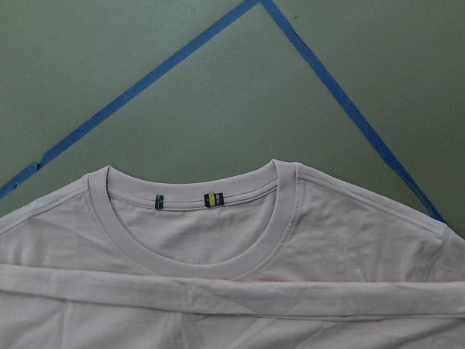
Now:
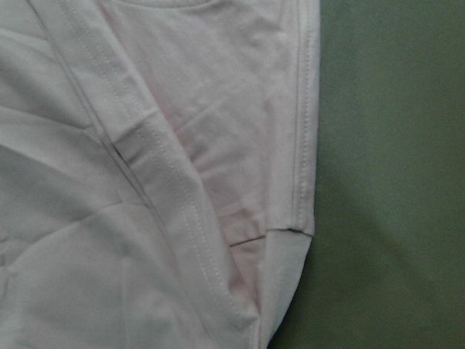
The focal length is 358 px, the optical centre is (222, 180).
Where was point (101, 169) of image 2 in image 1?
out of view
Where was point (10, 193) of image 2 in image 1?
out of view
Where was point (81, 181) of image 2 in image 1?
out of view
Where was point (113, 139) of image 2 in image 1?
out of view
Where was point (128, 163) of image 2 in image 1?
out of view
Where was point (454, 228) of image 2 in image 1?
out of view
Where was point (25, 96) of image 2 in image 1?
out of view
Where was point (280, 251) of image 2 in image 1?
out of view
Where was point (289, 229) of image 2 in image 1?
out of view
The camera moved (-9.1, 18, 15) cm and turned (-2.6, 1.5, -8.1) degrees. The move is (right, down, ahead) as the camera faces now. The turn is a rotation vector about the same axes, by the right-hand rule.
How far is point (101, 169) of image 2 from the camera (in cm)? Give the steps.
Same point in image 1: out of view, so can't triangulate
Depth ≈ 17.7 cm
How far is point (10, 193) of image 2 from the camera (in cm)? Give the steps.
Same point in image 1: out of view, so can't triangulate
Depth ≈ 18.2 cm
